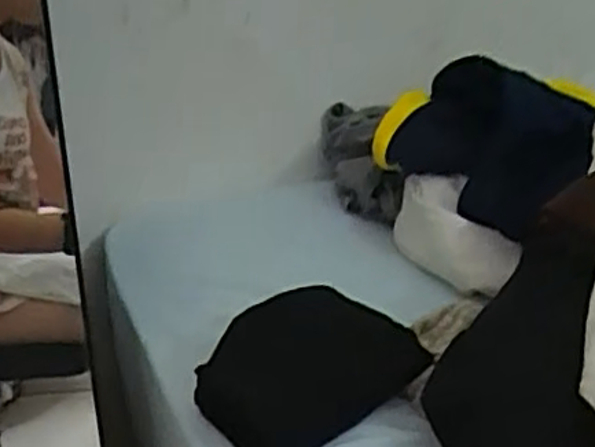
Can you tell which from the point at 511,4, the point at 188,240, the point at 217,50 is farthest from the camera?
the point at 511,4

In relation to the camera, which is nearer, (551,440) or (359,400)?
(551,440)

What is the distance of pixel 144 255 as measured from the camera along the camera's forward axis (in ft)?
2.978

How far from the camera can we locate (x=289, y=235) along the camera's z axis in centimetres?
98.7

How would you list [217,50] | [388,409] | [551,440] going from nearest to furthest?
[551,440] < [388,409] < [217,50]

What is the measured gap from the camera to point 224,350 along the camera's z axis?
67.4 centimetres

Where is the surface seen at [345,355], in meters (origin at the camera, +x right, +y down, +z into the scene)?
(0.038, 0.106, 0.668)

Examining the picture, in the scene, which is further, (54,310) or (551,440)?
(54,310)

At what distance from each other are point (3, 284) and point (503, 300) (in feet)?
2.579

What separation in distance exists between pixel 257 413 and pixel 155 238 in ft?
0.963

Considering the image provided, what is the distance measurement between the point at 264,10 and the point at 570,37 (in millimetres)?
593

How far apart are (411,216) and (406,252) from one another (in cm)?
3.9

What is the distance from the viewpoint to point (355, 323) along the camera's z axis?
2.283ft

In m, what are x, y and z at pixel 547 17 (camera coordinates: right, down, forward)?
(0.345, -0.283, 1.181)

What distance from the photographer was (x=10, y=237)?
119.1cm

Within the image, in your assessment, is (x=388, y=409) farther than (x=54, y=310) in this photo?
No

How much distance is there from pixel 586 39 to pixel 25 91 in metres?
0.923

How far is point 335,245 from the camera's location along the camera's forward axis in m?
0.939

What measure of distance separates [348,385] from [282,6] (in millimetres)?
363

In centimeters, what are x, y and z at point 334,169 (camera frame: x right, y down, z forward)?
(4.5, -6.4, 102.3)

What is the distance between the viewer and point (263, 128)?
45.45 inches

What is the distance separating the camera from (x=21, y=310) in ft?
3.944

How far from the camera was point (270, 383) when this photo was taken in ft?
2.218
